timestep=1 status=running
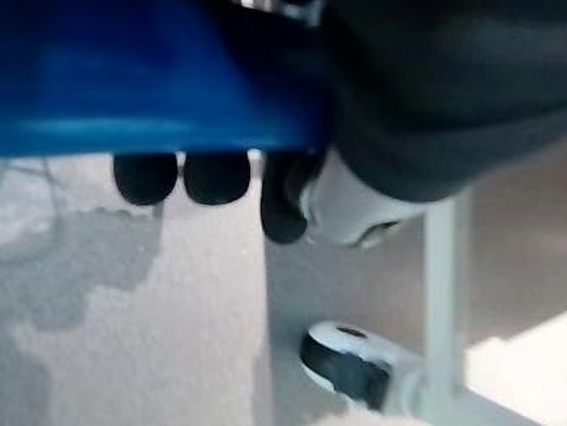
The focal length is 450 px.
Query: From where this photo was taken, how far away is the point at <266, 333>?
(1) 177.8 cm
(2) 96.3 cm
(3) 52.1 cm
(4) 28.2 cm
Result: 3
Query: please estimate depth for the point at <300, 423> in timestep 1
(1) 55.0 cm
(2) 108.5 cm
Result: 1
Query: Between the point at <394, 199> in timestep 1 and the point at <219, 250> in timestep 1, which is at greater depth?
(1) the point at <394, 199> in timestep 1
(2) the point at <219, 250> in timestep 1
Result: 2
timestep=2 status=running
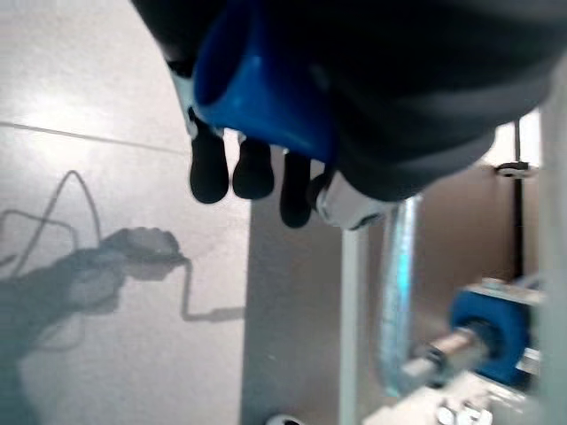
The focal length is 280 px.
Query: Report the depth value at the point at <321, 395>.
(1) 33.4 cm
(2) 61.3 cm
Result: 2
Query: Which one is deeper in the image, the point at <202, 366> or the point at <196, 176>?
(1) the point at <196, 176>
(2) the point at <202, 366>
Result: 2
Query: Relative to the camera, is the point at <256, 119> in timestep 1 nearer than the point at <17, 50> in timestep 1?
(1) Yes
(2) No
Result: 2
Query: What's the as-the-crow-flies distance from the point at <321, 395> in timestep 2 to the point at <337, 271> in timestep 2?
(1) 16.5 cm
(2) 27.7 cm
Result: 2
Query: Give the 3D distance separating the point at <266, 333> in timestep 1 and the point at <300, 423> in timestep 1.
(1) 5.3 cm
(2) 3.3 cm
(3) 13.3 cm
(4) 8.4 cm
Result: 3
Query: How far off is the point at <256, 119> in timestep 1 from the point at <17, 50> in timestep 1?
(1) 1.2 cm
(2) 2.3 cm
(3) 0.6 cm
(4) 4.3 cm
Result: 4
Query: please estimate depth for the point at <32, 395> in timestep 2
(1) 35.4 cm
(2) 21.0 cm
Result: 1
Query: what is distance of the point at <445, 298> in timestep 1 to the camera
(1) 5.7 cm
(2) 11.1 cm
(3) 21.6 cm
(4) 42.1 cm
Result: 4
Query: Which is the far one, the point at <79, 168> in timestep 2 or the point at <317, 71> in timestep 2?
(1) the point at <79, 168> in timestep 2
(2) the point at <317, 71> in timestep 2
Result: 1
